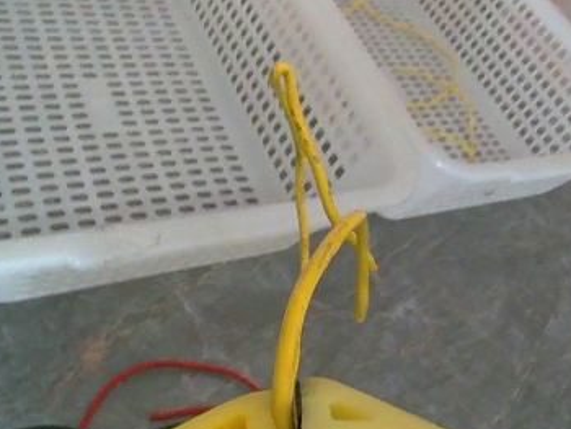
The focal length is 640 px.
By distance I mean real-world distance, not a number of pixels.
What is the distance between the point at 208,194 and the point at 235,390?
0.428 feet

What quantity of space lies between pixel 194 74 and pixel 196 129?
0.059 metres

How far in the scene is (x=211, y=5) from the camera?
0.504 metres

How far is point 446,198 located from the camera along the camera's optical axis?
0.451 meters

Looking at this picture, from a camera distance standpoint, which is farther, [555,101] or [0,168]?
[555,101]

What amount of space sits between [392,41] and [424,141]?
0.914 ft

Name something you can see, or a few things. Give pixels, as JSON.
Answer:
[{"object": "yellow cable", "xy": [302, 278]}]

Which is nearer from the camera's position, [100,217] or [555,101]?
[100,217]

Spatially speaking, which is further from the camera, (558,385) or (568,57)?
(568,57)

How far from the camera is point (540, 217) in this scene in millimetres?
554

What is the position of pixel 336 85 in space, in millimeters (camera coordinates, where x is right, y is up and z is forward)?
(33, 82, 404)

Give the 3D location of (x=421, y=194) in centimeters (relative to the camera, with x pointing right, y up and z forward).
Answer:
(9.1, 1.3, 42.5)

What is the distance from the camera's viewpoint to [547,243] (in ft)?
1.758

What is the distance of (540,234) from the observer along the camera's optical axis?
541mm

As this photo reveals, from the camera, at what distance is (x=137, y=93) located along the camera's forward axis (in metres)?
0.457

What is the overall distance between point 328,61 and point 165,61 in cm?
14.4

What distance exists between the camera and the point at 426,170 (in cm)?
37.7

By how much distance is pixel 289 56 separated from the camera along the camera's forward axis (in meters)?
0.438
